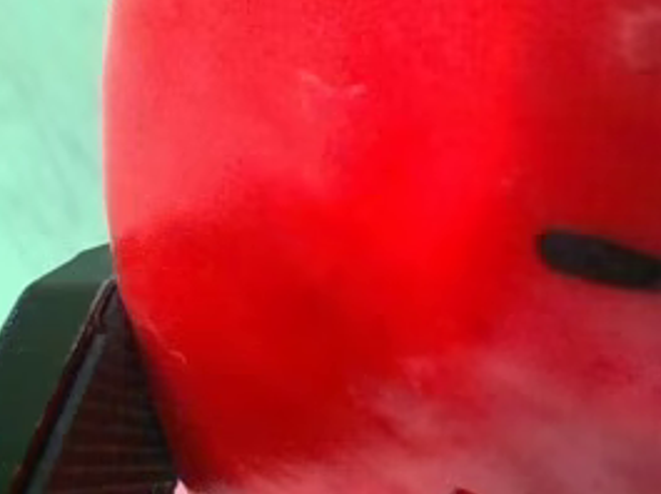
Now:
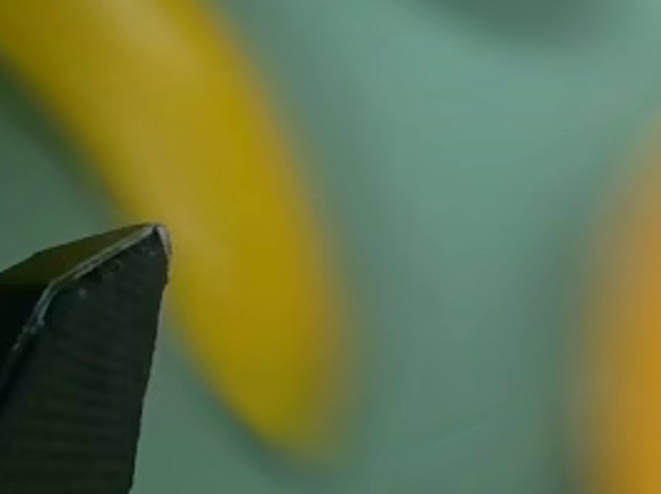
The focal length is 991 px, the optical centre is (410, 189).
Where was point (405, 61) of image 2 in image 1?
out of view
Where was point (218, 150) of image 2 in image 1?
out of view
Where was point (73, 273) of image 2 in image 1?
on the gripper
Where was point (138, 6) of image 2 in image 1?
out of view
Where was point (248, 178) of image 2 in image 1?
out of view
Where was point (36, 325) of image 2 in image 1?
on the gripper
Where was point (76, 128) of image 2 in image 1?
out of view
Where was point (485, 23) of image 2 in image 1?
out of view
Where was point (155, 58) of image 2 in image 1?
out of view
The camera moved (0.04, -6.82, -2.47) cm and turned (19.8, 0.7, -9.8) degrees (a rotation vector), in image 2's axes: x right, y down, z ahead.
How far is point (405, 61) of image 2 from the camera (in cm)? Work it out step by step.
Match in image 1: out of view, so can't triangulate
Depth by eye ≈ 21.8 cm
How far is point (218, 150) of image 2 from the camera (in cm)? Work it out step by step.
Match in image 1: out of view, so can't triangulate
Depth by eye ≈ 17.7 cm
